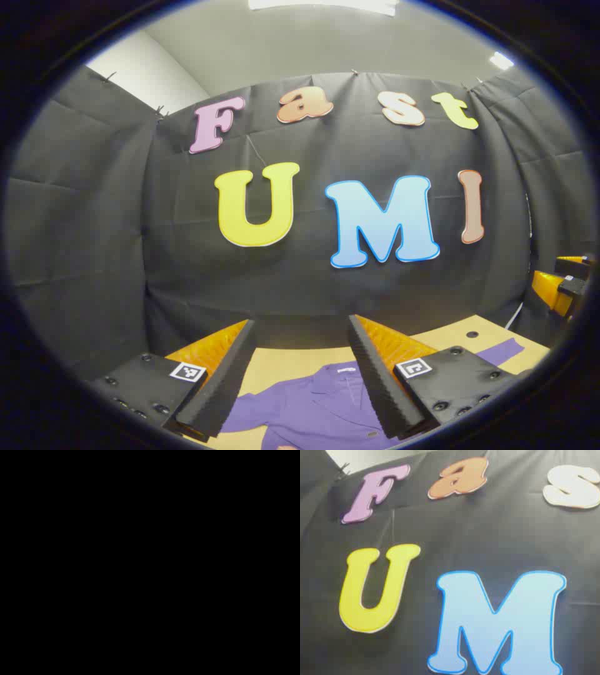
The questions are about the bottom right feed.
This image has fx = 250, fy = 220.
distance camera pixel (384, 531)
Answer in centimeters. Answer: 88.9 centimeters
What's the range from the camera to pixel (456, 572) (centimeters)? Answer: 68.3 centimeters
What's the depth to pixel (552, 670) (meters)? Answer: 0.490 meters
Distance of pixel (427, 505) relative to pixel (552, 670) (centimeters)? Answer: 72.6 centimeters
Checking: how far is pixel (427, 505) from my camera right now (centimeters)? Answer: 87.2 centimeters
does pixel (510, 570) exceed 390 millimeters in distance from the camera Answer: yes
